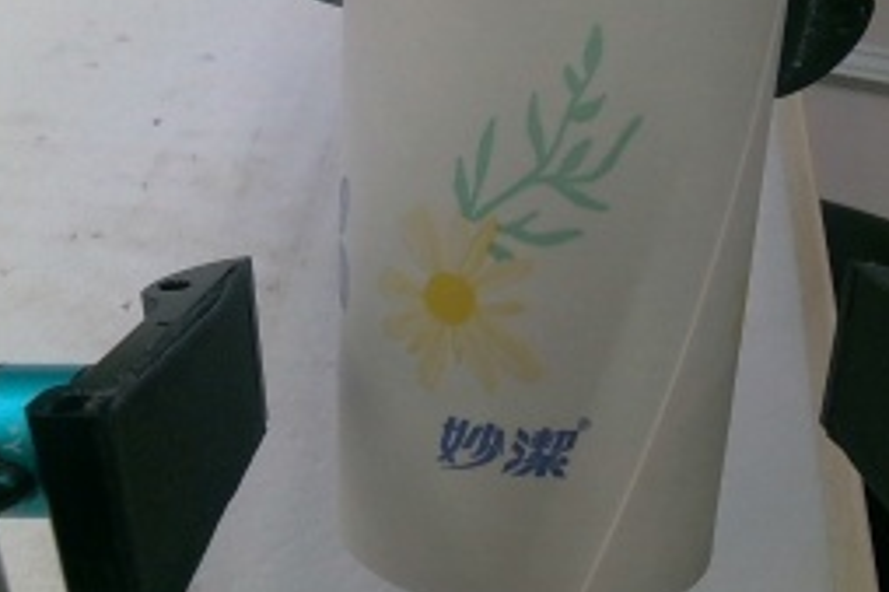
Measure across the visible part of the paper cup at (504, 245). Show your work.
Physical size ~ 4.7 cm
Edges: (344, 245), (750, 245)
Size in pixels = 750 - 344 = 406 px
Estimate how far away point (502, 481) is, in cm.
8.3
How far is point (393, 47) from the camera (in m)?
0.083
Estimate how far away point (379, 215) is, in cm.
8.5
